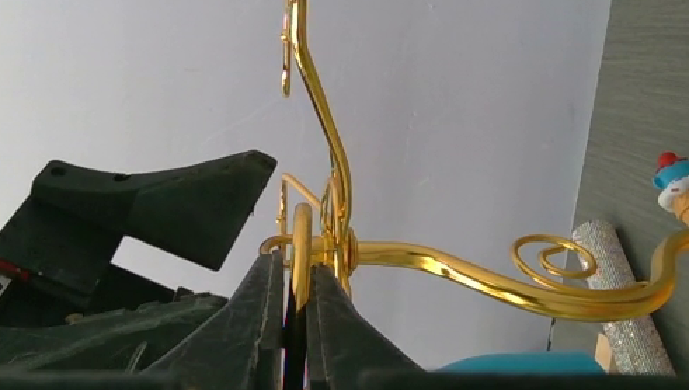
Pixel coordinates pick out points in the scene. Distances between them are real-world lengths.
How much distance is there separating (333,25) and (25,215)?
0.445 meters

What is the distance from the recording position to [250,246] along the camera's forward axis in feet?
2.278

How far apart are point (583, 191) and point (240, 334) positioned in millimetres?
616

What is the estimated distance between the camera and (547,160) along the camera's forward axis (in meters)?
0.727

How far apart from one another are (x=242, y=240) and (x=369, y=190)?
0.518ft

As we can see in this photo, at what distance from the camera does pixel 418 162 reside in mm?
705

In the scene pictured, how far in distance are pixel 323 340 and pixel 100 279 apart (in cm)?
21.2

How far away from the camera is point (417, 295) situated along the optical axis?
29.38 inches

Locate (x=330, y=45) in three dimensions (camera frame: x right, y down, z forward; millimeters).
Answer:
(-16, -161, 659)

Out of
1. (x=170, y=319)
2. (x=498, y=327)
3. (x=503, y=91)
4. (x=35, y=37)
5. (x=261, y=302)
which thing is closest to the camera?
(x=261, y=302)

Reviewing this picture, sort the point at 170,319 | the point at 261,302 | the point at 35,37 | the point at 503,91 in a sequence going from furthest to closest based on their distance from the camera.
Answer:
the point at 503,91 → the point at 35,37 → the point at 170,319 → the point at 261,302

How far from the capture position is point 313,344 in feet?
0.303

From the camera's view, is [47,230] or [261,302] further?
[47,230]

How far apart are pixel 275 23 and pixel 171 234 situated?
0.410 meters

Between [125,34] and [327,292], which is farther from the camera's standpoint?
[125,34]

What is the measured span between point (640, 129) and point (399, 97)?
244 mm

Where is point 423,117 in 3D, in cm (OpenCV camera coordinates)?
(8.7, -8.8, 69.3)

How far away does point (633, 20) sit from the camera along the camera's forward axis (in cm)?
57.9

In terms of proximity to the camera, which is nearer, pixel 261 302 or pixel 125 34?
pixel 261 302

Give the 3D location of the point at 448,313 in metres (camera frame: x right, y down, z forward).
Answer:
(0.127, 0.147, 0.758)

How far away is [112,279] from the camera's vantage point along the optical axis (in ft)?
0.932

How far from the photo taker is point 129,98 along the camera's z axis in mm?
640

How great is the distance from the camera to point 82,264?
0.271 metres
